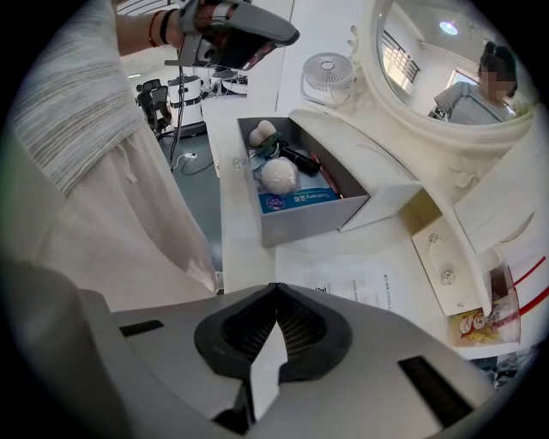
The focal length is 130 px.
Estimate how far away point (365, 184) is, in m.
0.114
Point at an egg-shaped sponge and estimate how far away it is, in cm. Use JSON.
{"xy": [262, 130], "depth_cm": 21.4}
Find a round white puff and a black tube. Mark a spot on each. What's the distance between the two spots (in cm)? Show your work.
Round white puff: pixel (279, 174), depth ≈ 13.7 cm
Black tube: pixel (298, 158), depth ≈ 19.5 cm
Difference across the image ≈ 5.9 cm
Depth difference = 19.5 - 13.7 = 5.8 cm
Distance = sqrt(difference across the image^2 + depth difference^2) = sqrt(5.9^2 + 5.8^2) = 8.3 cm
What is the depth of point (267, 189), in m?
0.159
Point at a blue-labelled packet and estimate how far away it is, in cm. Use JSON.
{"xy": [295, 200], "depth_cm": 16.9}
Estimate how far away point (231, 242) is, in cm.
13.9
